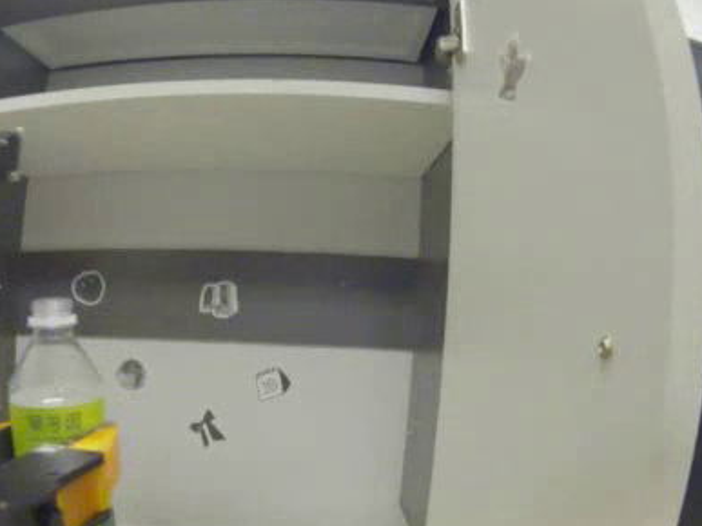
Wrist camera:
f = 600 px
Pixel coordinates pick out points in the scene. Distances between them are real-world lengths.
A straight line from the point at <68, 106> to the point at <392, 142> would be 11.4 inches long.
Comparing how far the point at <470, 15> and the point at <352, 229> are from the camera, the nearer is the point at <470, 15>.
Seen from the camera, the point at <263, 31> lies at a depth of 24.2 inches.
